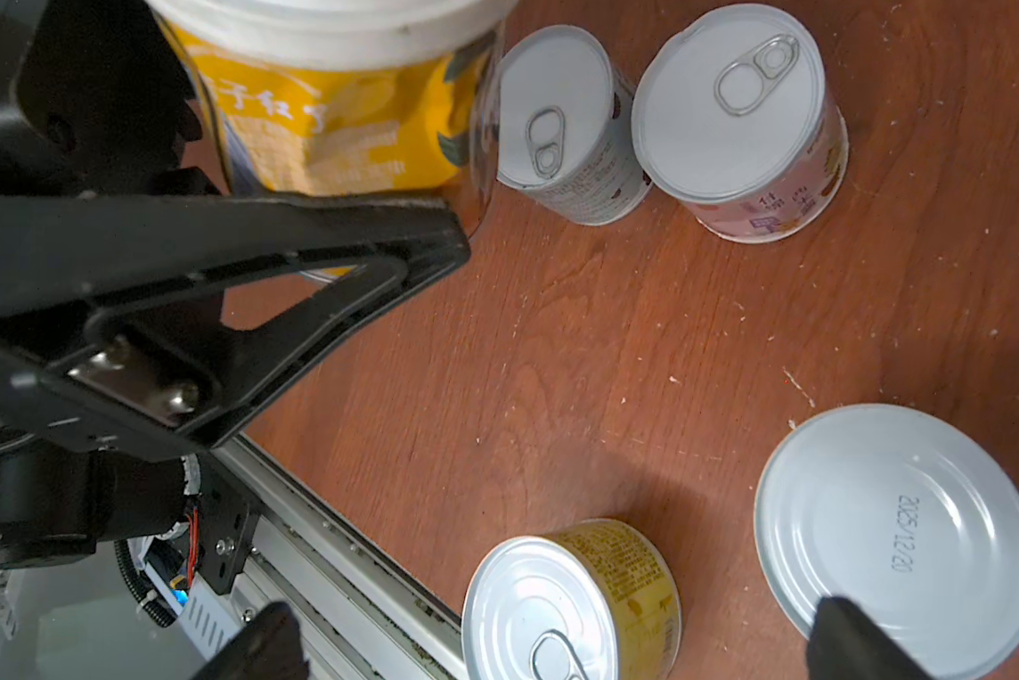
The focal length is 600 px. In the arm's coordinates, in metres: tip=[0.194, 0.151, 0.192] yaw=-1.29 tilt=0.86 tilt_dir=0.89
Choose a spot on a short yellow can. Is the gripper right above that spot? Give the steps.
Short yellow can: at (567, 639)
Spot straight below the gripper: (756, 522)
Offset right in the image ≈ -0.075 m
Offset up in the image ≈ -0.046 m
Image right, in the arm's axes = (cos(yaw), sin(yaw)) = (cos(-1.29), sin(-1.29)) = (0.277, -0.961)
Image up, in the arm's axes = (-sin(yaw), cos(yaw)) = (0.961, 0.277)
Move = offset right · image right + offset up · image up = -0.075 · (0.277, -0.961) + (-0.046) · (0.961, 0.277) = (-0.065, 0.059) m
New position = tip + move = (0.194, 0.151) + (-0.065, 0.059) = (0.129, 0.210) m
Length of the move = √((-0.065)² + 0.059²) = 0.088 m
Lined up (within 0.02 m)? 0.088 ≥ 0.02, so no
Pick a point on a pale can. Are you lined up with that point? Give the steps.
Pale can: at (567, 131)
Spot straight below the gripper: (756, 522)
Offset right in the image ≈ -0.074 m
Offset up in the image ≈ 0.151 m
Image right, in the arm's axes = (cos(yaw), sin(yaw)) = (cos(-1.29), sin(-1.29)) = (0.277, -0.961)
Image up, in the arm's axes = (-sin(yaw), cos(yaw)) = (0.961, 0.277)
Move = offset right · image right + offset up · image up = -0.074 · (0.277, -0.961) + 0.151 · (0.961, 0.277) = (0.125, 0.113) m
New position = tip + move = (0.194, 0.151) + (0.125, 0.113) = (0.319, 0.264) m
Length of the move = √(0.125² + 0.113²) = 0.169 m
Lined up (within 0.02 m)? 0.169 ≥ 0.02, so no
